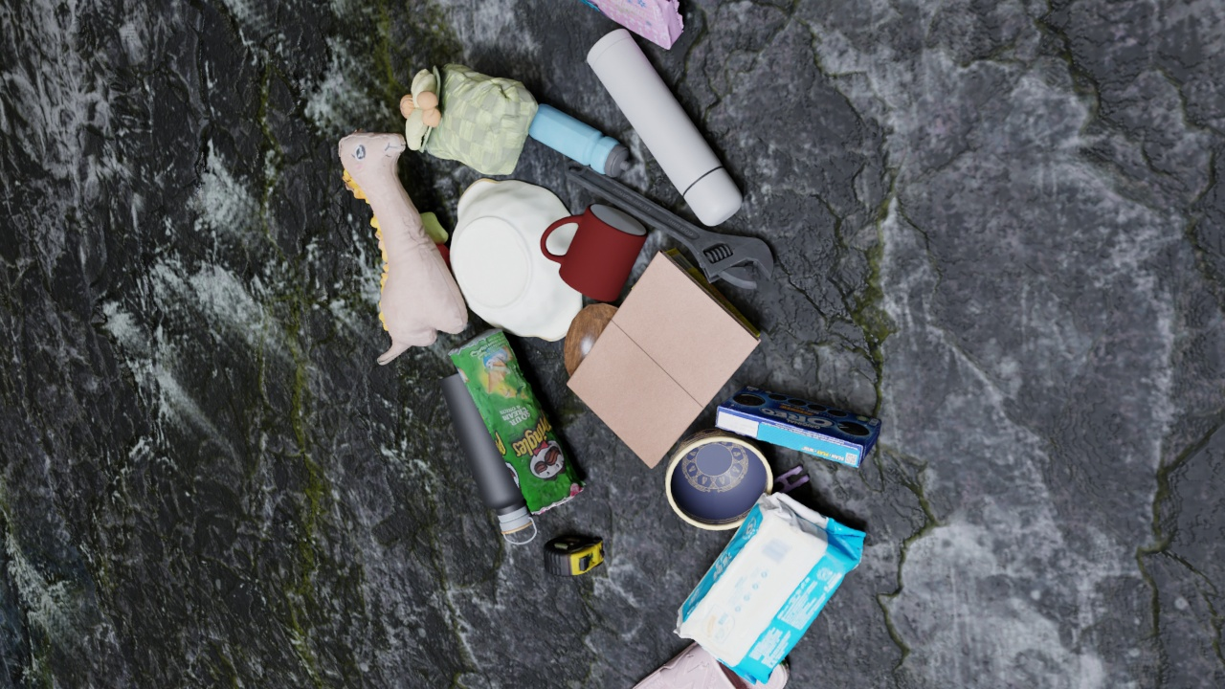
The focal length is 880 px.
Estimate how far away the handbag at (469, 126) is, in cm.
98.0
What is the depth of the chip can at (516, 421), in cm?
105.2
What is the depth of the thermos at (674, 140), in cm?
91.3
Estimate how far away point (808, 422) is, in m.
0.880
